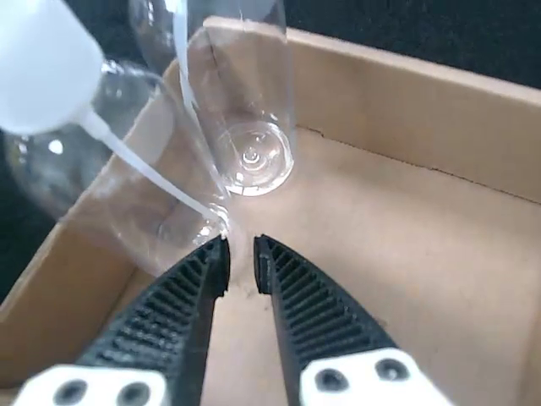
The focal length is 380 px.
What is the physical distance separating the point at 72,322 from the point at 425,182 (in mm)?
150

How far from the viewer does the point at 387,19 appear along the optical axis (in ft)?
0.683

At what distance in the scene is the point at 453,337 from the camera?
13.9cm

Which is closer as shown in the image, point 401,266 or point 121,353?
point 121,353

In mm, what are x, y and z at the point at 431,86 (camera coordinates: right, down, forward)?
(54, -37, 126)

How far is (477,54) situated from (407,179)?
0.266ft

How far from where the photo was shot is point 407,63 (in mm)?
126

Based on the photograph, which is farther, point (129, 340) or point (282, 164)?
point (282, 164)

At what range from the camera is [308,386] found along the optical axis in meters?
0.074

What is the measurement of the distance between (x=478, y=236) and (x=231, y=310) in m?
0.103

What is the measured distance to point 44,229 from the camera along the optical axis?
181 mm

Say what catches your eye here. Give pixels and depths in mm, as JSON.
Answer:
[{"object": "cardboard box", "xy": [406, 93], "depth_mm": 134}]

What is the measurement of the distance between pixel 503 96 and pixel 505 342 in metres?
0.085

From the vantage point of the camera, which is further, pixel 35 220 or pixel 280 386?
pixel 35 220

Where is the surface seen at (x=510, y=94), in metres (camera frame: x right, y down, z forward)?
(0.074, -0.031, 0.116)

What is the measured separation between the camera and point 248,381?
14.3 centimetres

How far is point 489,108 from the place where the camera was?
0.403 feet

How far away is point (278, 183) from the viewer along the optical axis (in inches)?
6.86
